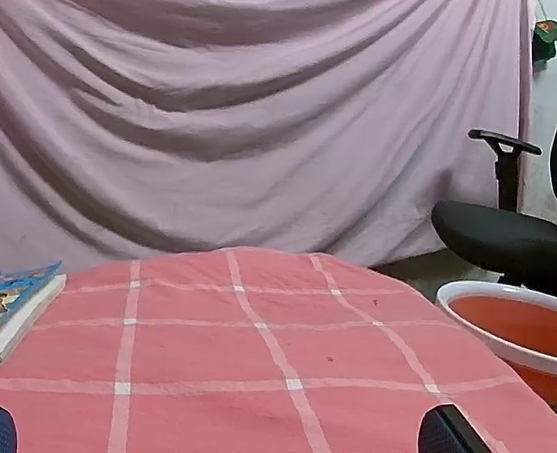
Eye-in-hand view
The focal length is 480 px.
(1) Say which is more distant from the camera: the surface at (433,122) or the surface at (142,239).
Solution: surface at (433,122)
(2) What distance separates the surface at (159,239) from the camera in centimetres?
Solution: 116.8
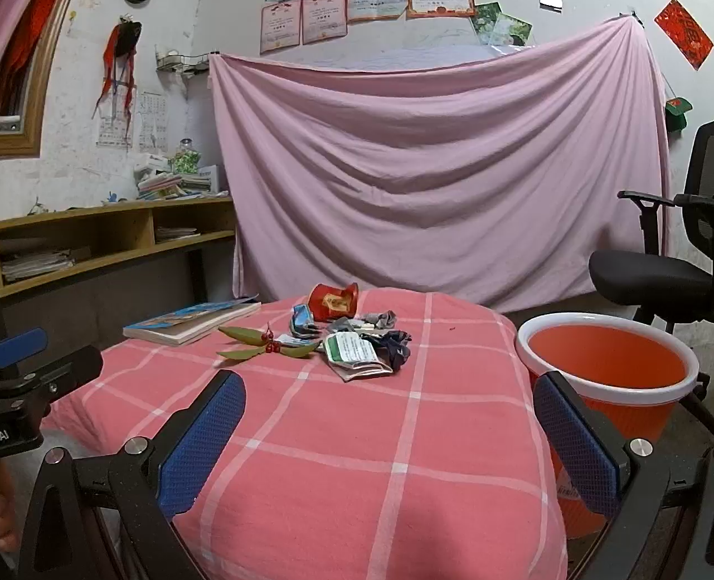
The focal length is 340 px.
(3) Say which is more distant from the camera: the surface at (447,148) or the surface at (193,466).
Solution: surface at (447,148)
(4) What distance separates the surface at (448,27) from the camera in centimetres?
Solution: 100.7
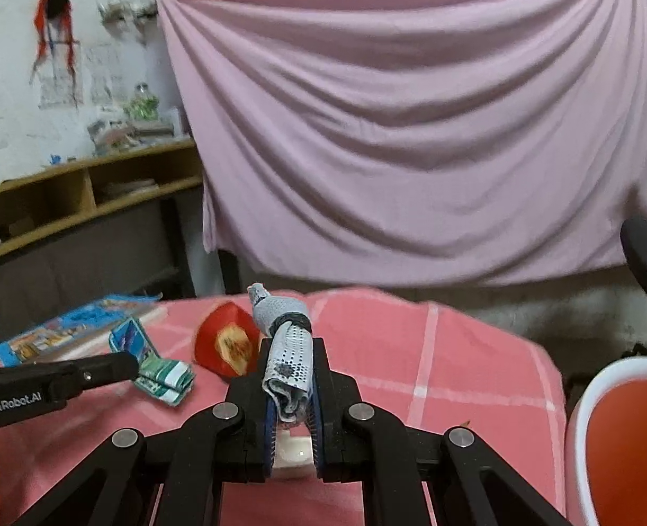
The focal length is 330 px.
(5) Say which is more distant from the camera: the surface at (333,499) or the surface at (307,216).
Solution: surface at (307,216)
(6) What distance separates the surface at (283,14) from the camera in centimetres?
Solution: 79.2
